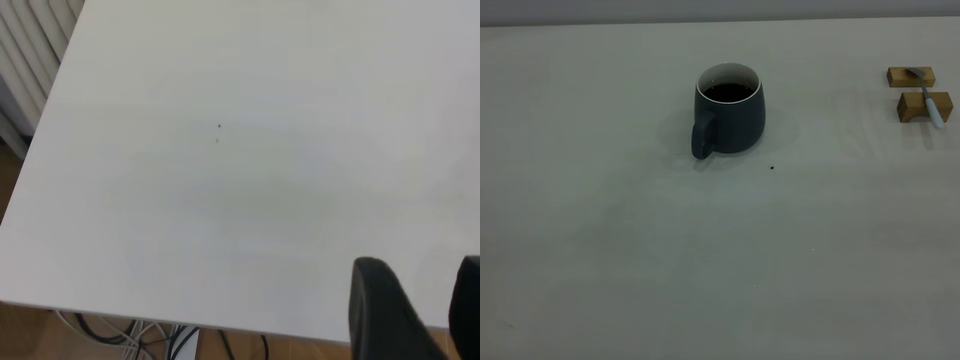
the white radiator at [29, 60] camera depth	96.5 centimeters.
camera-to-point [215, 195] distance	50.3 centimeters.
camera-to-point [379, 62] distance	59.2 centimeters.
